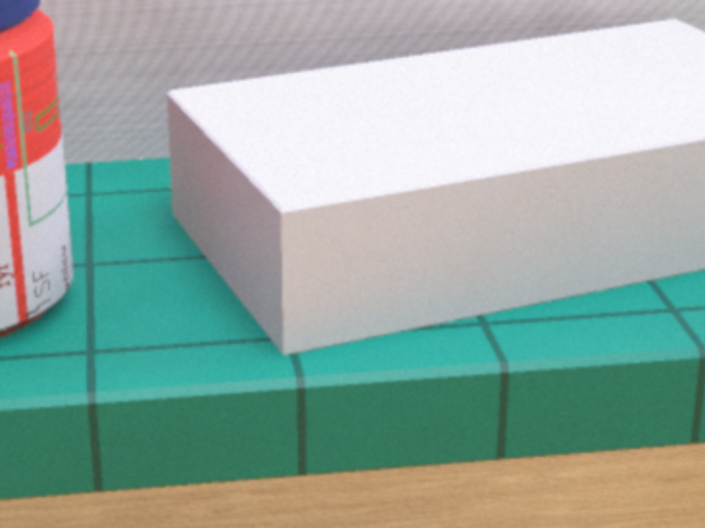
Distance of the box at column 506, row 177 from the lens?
0.395 m
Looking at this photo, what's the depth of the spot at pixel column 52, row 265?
0.400 m
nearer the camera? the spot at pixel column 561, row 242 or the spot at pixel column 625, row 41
the spot at pixel column 561, row 242
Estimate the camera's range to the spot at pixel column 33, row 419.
0.372 m
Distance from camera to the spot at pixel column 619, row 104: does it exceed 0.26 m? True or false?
true
